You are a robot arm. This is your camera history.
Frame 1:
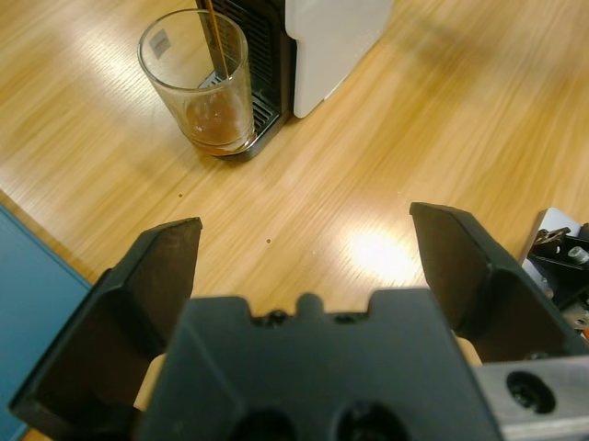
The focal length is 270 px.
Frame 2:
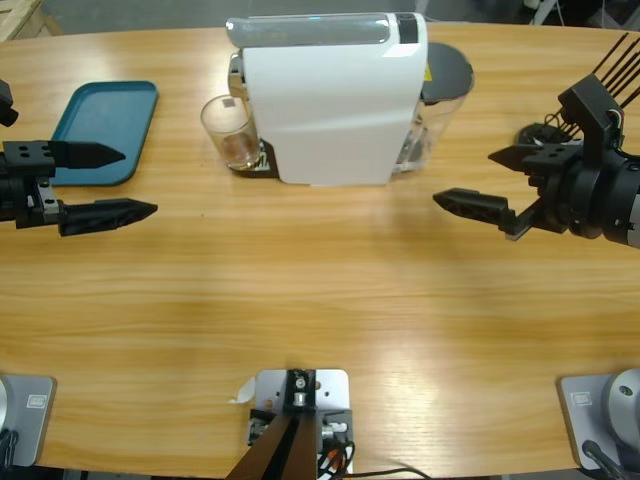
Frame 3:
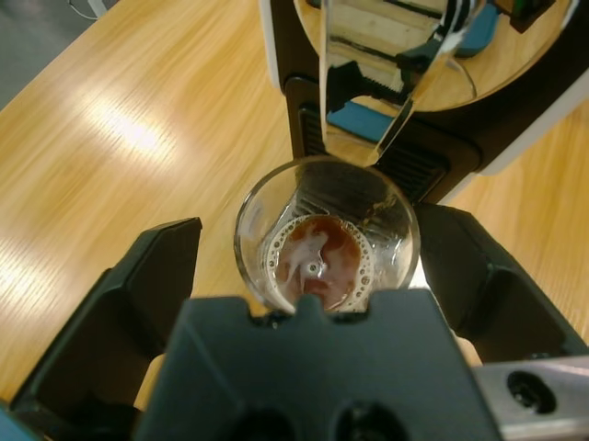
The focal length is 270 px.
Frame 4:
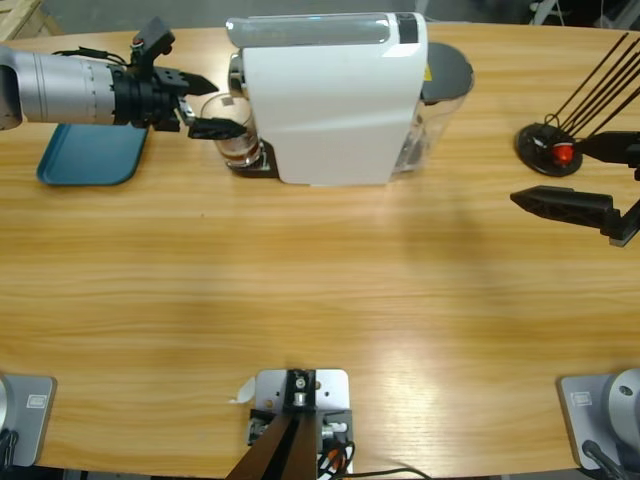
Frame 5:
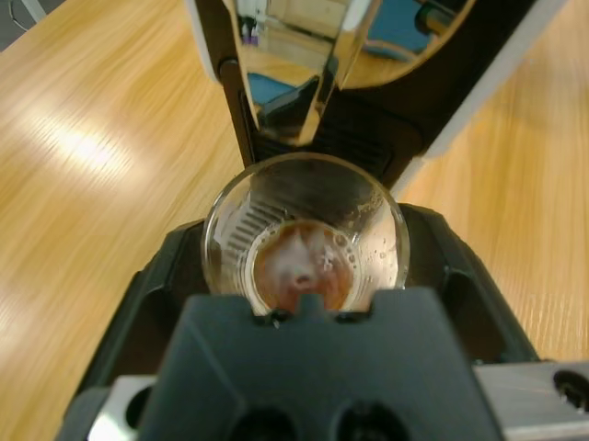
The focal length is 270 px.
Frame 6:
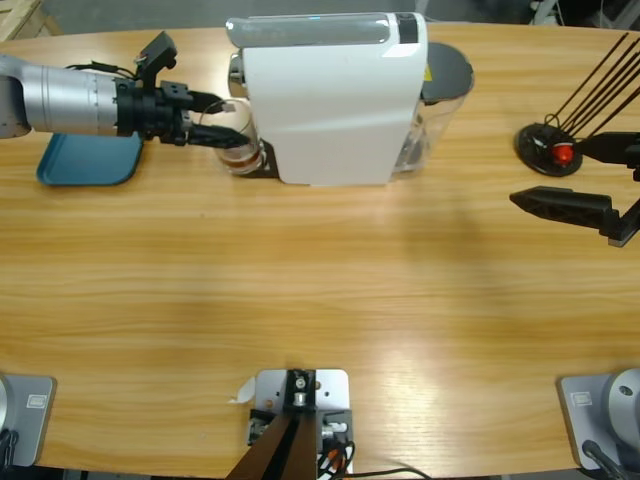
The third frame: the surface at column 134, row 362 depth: 8.0 cm
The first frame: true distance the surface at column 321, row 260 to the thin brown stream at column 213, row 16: 21.2 cm
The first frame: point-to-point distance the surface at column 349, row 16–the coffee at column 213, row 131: 15.5 cm
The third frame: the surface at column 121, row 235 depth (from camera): 22.1 cm
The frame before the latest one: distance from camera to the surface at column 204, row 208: 21.5 cm
